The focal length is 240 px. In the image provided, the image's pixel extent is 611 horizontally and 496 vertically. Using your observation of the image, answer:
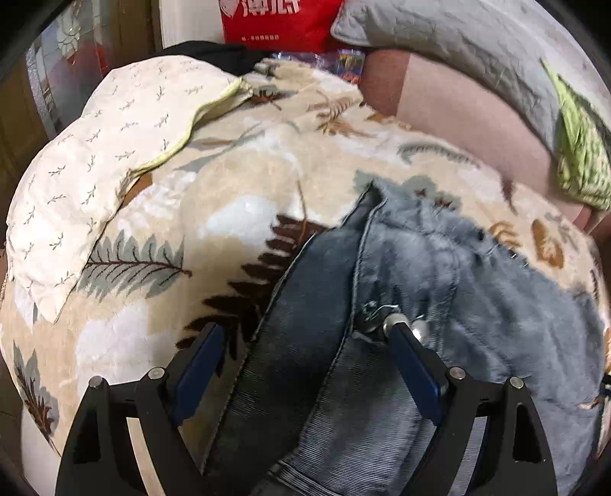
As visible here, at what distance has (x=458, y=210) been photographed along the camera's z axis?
0.252 meters

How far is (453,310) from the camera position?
13.6 cm

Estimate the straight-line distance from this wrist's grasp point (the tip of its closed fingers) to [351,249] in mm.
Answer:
61

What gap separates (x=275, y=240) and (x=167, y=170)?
0.185 m

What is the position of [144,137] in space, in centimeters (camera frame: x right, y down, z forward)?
(-21.8, -17.1, 23.1)

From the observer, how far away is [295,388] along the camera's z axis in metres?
0.111

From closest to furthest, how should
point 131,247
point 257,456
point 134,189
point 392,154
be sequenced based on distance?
point 257,456, point 131,247, point 134,189, point 392,154

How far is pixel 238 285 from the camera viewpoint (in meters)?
0.151

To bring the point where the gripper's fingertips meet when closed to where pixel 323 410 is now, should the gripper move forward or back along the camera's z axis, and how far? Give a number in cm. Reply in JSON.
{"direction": "back", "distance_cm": 2.6}

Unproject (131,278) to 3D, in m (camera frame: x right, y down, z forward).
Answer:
(-0.142, 0.014, 0.156)

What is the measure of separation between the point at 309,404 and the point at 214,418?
5.5 centimetres

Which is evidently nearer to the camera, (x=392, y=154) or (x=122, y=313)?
(x=122, y=313)

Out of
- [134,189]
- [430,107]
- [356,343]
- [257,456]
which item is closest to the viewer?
[257,456]

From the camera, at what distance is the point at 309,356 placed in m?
0.121

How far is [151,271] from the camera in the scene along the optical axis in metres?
0.161

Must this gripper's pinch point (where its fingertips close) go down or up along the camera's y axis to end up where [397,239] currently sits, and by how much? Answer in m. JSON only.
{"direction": "up", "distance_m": 0.051}

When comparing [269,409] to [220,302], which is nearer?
[269,409]

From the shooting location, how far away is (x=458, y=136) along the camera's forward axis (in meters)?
0.410

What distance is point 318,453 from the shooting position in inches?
3.57

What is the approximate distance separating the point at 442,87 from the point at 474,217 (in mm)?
368

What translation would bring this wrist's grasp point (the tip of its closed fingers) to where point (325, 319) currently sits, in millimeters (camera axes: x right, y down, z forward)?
(13, -1, 3)

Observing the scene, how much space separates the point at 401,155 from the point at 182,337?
357 millimetres

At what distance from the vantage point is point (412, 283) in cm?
14.3

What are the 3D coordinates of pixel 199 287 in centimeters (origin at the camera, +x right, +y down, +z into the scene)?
(-7.2, 1.8, 15.1)

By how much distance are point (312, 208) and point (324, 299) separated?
107 mm

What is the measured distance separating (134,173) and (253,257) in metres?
0.212

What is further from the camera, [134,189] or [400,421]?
[134,189]
